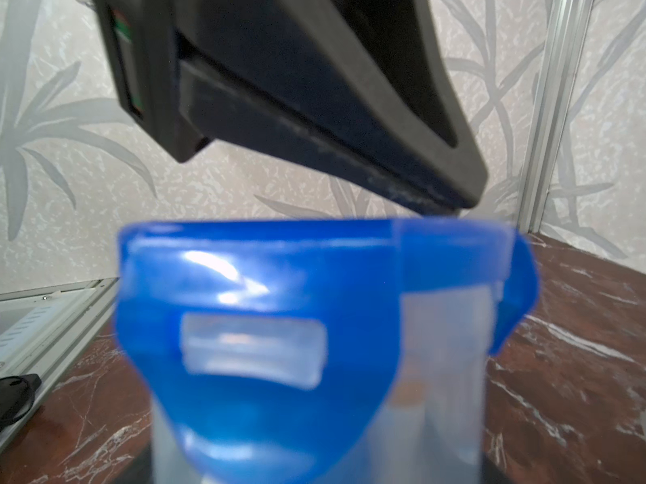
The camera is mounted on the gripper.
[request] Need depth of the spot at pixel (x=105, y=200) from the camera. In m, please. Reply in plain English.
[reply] It's about 0.423 meters away.
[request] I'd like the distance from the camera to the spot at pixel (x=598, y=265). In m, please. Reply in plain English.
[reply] That's 0.402 meters.
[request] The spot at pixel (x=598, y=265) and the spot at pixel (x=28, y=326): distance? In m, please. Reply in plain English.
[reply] Estimated: 0.786 meters.
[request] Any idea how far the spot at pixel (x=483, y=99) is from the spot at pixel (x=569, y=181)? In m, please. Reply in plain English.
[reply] ~0.197 meters
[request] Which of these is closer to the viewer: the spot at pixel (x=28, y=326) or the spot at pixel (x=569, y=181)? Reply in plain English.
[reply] The spot at pixel (x=28, y=326) is the nearer one.
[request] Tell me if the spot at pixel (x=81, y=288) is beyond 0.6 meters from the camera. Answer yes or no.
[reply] no
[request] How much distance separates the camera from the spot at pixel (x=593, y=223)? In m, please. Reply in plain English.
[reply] Around 0.463 meters.
